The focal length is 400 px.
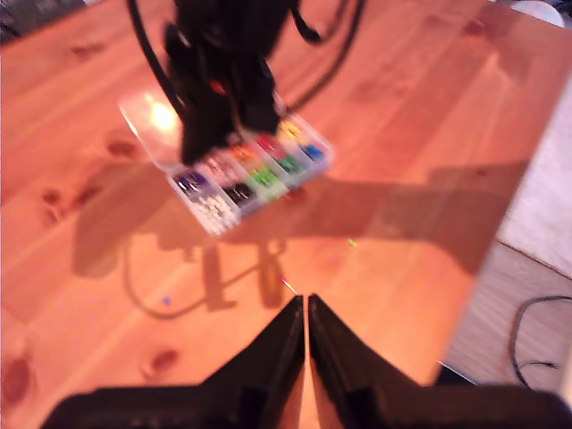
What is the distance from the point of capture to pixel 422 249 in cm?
30.9

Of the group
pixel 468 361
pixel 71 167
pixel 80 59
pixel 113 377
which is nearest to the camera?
pixel 113 377

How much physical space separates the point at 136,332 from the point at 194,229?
84 mm

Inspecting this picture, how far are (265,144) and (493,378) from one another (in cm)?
95.9

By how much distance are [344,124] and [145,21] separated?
26.4cm

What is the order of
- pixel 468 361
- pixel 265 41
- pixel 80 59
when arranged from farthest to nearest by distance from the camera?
pixel 468 361, pixel 80 59, pixel 265 41

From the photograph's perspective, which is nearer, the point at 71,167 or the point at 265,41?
the point at 265,41

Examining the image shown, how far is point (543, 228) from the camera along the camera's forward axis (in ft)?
4.258

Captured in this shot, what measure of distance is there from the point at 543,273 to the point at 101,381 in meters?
1.289

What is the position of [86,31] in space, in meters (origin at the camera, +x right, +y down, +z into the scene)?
(-0.223, -0.204, 0.440)

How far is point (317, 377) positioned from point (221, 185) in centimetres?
23.1

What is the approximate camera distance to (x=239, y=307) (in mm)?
273

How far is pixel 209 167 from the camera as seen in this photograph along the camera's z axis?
33.0 centimetres

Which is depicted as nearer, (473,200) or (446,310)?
(446,310)

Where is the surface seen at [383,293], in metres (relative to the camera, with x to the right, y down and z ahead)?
(0.065, 0.052, 0.286)

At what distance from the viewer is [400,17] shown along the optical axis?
50.1 centimetres

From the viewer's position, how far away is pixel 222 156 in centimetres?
33.8

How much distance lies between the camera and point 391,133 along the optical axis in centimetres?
38.1

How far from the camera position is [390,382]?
0.262 feet

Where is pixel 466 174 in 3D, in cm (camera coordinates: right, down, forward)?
(15.4, -3.9, 35.7)

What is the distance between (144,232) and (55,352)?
0.313ft

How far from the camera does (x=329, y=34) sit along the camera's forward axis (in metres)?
0.442

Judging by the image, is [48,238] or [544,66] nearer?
[48,238]
